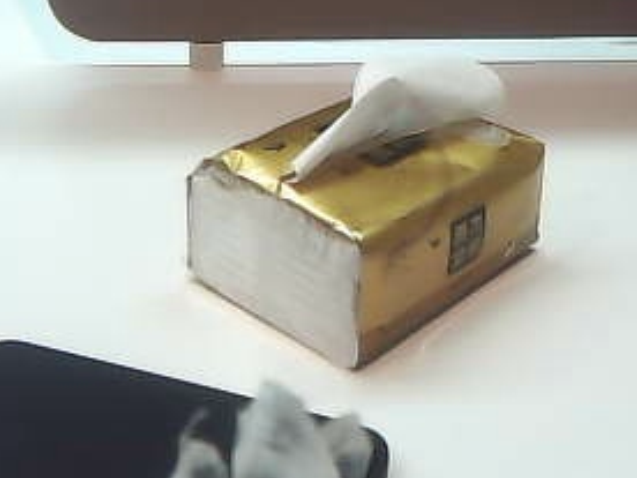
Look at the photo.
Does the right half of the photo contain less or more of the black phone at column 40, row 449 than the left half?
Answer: less
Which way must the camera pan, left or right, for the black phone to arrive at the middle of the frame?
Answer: left
